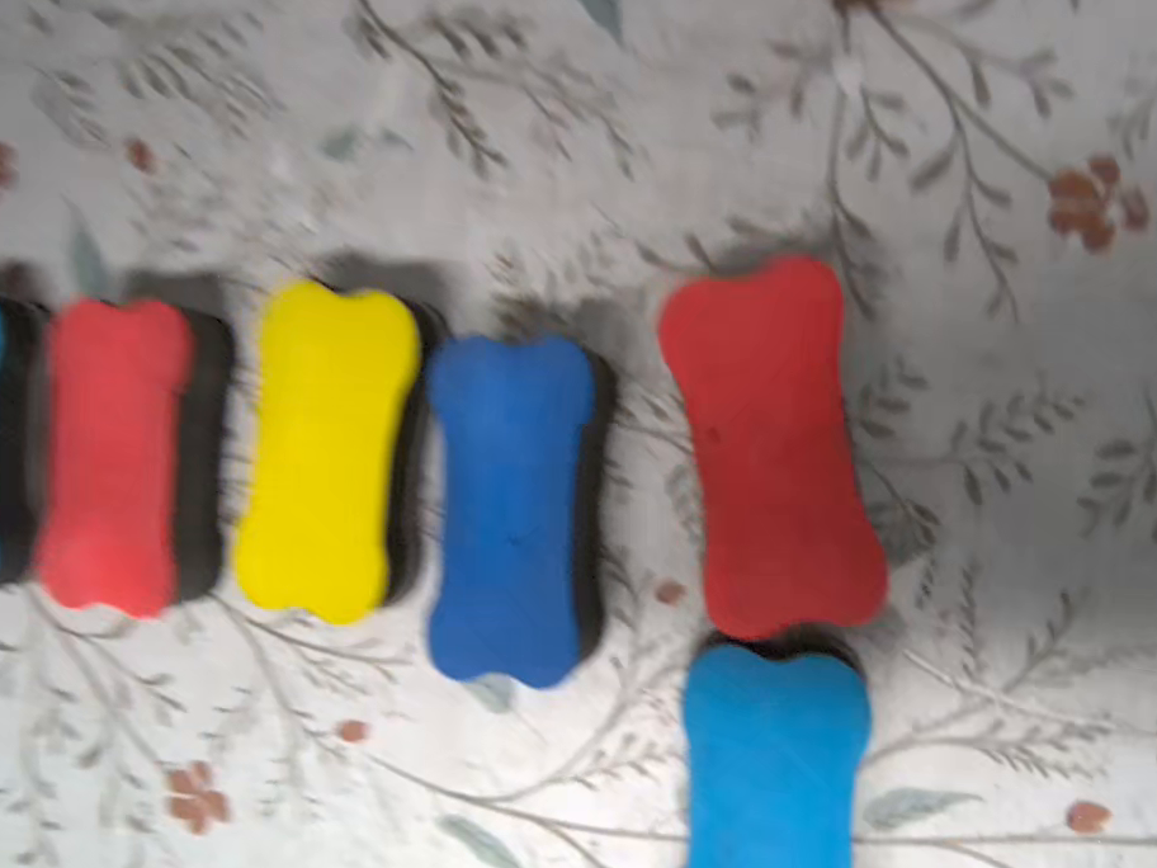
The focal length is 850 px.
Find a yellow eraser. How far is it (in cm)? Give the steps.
Pixel: (343, 344)
Edges: (257, 443), (395, 462)
Apparent span = √((395 - 257)² + (462 - 443)²) = 139 px
Actual span ≈ 3.3 cm
Distance from the camera = focal length × actual span / apparent span = 850 × 3.3 / 139 = 20.2 cm
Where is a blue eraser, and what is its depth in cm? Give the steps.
Pixel: (774, 713)
Edges: (690, 827), (850, 841)
Apparent span = √((850 - 690)² + (841 - 827)²) = 161 px
Actual span ≈ 3.3 cm
Distance from the camera = focal length × actual span / apparent span = 850 × 3.3 / 161 = 17.4 cm
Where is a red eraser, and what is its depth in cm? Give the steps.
Pixel: (749, 333)
Edges: (696, 462), (848, 437)
Apparent span = √((848 - 696)² + (462 - 437)²) = 154 px
Actual span ≈ 3.1 cm
Distance from the camera = focal length × actual span / apparent span = 850 × 3.1 / 154 = 17.1 cm
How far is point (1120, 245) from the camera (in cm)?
18.0
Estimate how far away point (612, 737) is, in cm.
20.1
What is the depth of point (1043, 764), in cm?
18.3
